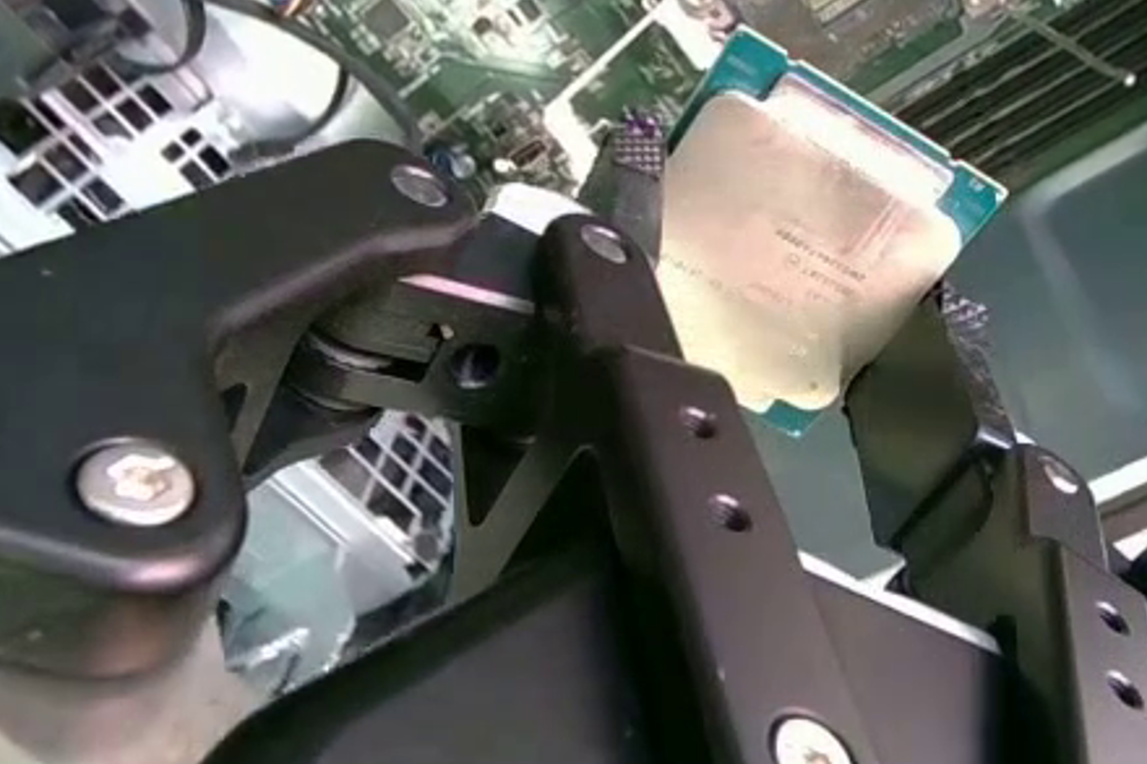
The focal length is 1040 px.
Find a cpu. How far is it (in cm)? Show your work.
Position in the image: (812, 241)
Edges: (664, 162), (904, 315)
Size in the image = √((904 − 664)² + (315 − 162)²) = 285 px
Real size ≈ 4.1 cm
Depth = focal length × real size / size in the image = 1040 × 4.1 / 285 = 15.0 cm
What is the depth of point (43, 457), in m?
0.061
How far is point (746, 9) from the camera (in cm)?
31.5
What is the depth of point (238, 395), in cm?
8.7
